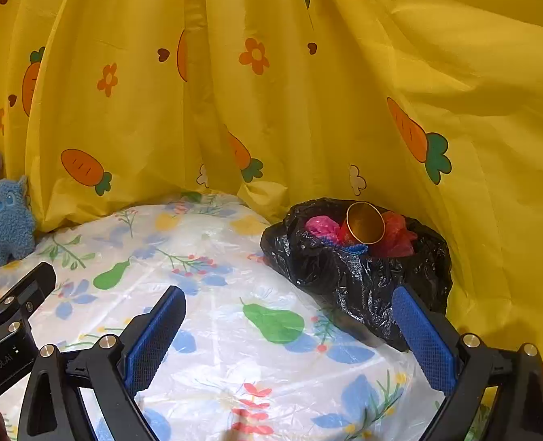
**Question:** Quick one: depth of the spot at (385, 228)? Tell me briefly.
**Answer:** It's 34.9 centimeters away.

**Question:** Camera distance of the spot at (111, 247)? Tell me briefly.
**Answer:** About 43.4 centimeters.

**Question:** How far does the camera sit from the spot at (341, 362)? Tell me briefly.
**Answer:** Roughly 22.7 centimeters.

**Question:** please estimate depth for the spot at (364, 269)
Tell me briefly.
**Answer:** Depth: 29.2 centimeters.

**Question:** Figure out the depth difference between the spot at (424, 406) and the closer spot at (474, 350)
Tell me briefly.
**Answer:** 11.3 centimeters behind.

